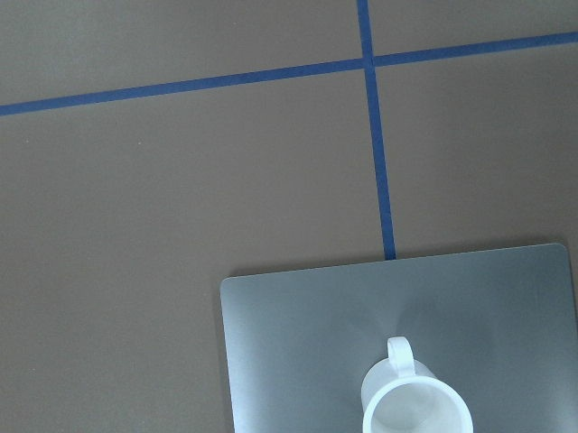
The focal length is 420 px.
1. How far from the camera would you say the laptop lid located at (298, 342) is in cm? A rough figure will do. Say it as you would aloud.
thirty-seven centimetres
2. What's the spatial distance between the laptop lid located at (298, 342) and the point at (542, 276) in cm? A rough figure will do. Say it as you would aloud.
twenty-two centimetres
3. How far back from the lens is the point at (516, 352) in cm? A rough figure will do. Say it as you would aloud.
thirty-six centimetres
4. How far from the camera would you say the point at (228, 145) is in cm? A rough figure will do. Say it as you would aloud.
thirty-nine centimetres
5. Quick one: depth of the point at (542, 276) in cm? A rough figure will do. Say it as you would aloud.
thirty-six centimetres
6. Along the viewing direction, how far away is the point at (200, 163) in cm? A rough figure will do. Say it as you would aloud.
thirty-nine centimetres
